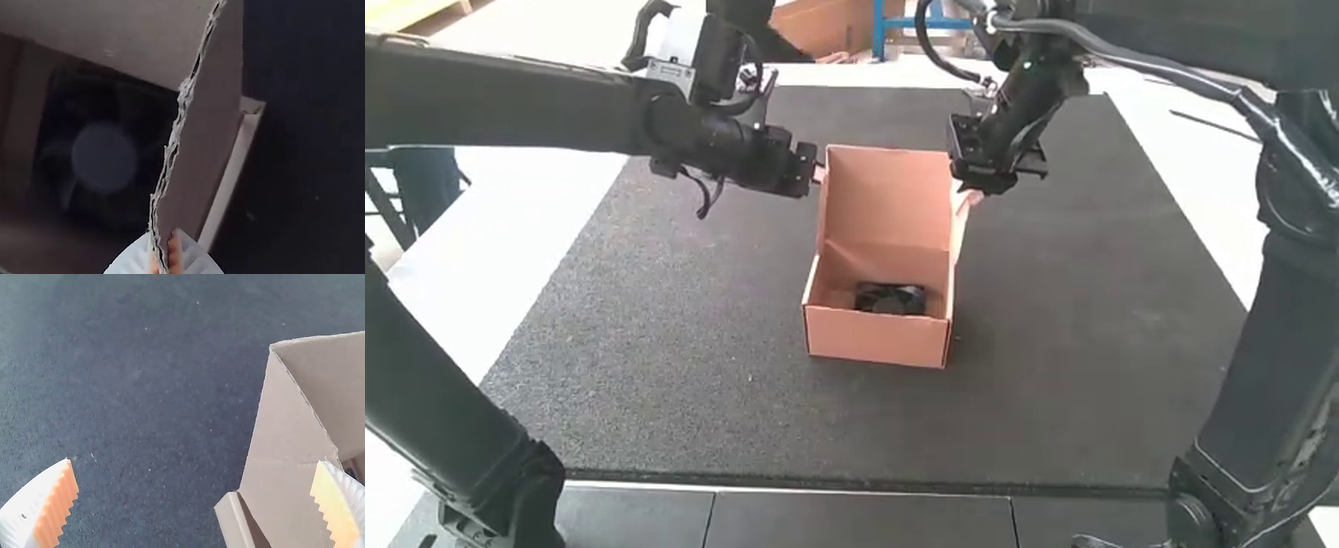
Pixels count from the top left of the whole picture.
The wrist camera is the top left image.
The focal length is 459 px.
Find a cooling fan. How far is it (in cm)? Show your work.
Position in the image: (101, 157)
Opposite edges: (83, 224), (118, 78)
Apparent size = √((118 - 83)² + (224 - 78)²) = 150 px
Physical size ≈ 9.8 cm
Depth = focal length · physical size / apparent size = 459 · 9.8 / 150 = 30.0 cm
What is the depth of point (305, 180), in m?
0.27
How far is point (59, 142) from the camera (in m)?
0.28
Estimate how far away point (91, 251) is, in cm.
27.9
